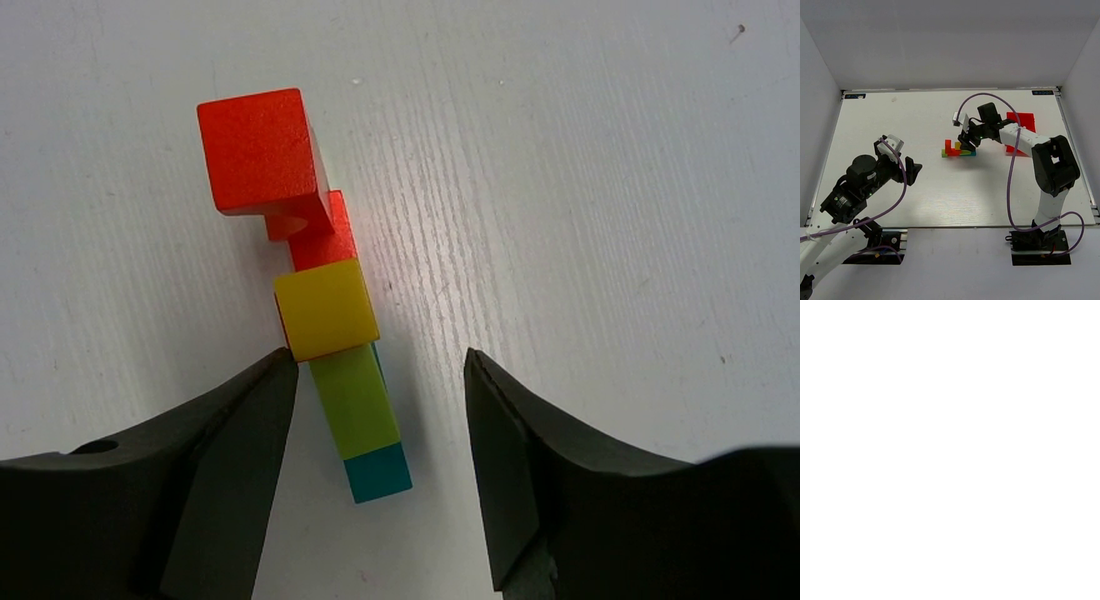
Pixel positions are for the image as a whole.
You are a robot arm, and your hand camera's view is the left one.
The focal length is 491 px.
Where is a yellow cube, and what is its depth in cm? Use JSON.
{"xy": [326, 309], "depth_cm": 13.9}
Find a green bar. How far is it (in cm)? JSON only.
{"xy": [353, 403], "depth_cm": 18.8}
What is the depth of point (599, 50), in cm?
21.8
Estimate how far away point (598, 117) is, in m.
0.22
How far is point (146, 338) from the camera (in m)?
0.21
